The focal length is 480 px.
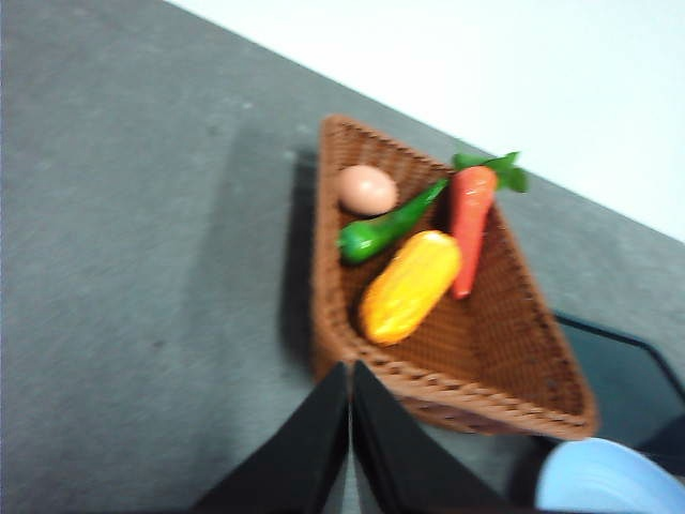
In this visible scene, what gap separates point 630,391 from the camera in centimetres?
47.6

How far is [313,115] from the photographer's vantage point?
60.1 cm

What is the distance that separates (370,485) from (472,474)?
25 millimetres

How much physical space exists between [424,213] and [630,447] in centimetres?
26.3

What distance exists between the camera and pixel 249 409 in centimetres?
26.8

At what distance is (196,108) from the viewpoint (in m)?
0.477

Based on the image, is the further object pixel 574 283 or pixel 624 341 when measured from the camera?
pixel 574 283

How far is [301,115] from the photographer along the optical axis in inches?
23.04

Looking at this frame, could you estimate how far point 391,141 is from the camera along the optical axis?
1.555 ft

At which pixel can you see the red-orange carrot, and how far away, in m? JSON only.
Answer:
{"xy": [470, 220], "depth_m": 0.449}

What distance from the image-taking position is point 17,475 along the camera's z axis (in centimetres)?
19.6

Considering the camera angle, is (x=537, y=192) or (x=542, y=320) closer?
(x=542, y=320)

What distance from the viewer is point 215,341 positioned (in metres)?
0.290

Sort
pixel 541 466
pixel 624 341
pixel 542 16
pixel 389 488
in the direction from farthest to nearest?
1. pixel 542 16
2. pixel 624 341
3. pixel 541 466
4. pixel 389 488

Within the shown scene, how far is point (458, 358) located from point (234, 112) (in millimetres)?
334

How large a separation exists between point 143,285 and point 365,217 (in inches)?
8.18

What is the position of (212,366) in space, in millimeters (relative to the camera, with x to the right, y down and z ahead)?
(-78, 62, 276)

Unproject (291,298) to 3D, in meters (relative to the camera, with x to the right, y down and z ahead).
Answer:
(-0.042, 0.029, 0.347)

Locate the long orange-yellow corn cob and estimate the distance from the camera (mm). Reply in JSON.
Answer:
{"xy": [409, 287], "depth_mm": 323}
